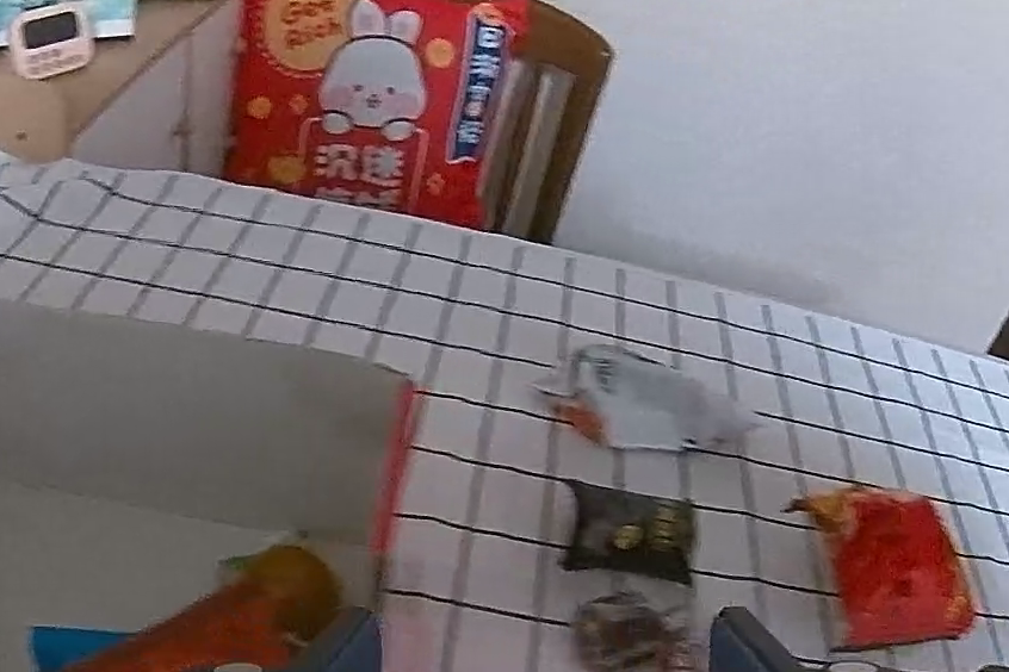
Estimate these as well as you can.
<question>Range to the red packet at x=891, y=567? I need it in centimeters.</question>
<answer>It's roughly 42 centimeters from the lens.</answer>
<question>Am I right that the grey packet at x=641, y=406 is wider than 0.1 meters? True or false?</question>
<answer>False</answer>
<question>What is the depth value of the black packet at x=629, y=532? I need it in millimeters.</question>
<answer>Estimated at 431 millimeters.</answer>
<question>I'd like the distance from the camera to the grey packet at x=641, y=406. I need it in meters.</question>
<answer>0.52 meters or so.</answer>
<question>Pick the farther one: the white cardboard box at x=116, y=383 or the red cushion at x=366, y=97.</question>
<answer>That's the red cushion.</answer>
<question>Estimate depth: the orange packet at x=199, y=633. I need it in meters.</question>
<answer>I'd say 0.29 meters.</answer>
